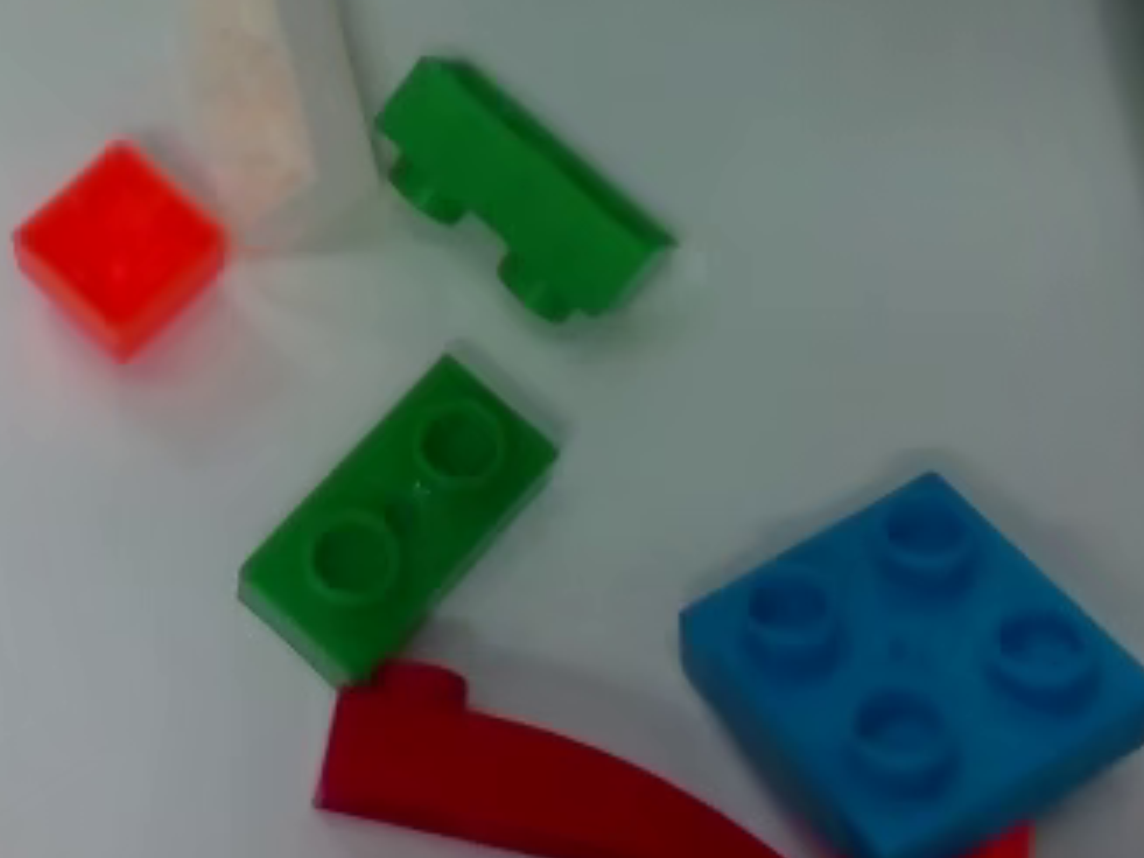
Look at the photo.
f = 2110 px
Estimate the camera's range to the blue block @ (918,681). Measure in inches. about 7.8 in
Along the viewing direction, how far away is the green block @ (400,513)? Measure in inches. about 8.3 in
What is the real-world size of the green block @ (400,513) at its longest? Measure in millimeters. about 33 mm
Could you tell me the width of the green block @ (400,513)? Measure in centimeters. about 1.6 cm
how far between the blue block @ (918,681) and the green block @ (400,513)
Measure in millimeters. about 51 mm
